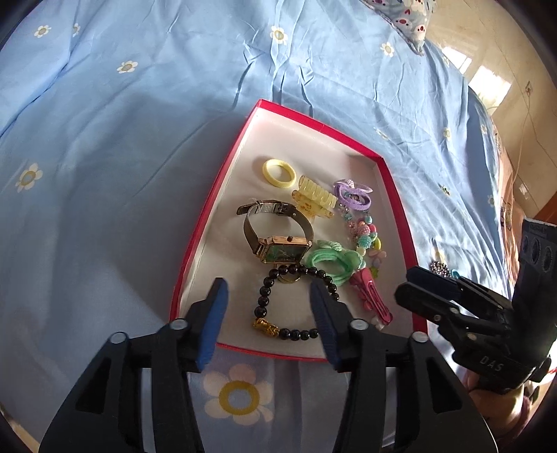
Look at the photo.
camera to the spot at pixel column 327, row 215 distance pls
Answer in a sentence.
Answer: I'd estimate 18.5 centimetres.
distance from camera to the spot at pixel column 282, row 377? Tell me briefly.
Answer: Roughly 11.8 centimetres.
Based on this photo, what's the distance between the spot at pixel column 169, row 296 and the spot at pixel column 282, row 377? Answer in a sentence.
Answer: My estimate is 9.2 centimetres.
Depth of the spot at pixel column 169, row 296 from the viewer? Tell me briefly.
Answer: 12.4 centimetres from the camera.
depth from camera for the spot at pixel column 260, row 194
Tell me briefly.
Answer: 19.6 centimetres.
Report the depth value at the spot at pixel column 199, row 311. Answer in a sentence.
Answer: The camera is 8.7 centimetres from the spot at pixel column 199, row 311.
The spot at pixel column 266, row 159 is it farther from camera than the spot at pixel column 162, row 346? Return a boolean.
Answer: true
